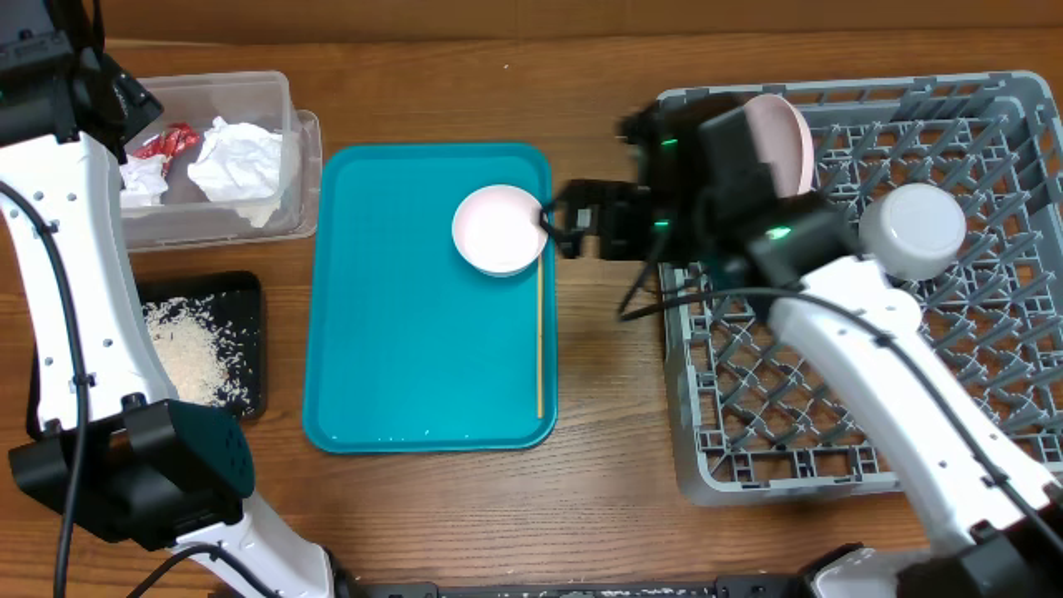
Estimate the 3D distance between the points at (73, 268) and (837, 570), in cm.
62.1
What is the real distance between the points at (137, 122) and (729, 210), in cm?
50.2
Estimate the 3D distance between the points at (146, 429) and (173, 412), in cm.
1.6
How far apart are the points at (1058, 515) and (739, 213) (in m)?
0.264
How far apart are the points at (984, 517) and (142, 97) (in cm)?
71.0
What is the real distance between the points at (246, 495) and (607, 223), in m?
0.341
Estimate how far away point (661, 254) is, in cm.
63.2
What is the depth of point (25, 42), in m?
0.508
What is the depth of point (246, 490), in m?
0.500
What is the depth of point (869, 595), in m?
0.580
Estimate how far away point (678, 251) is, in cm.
60.9
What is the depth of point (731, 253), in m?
0.509
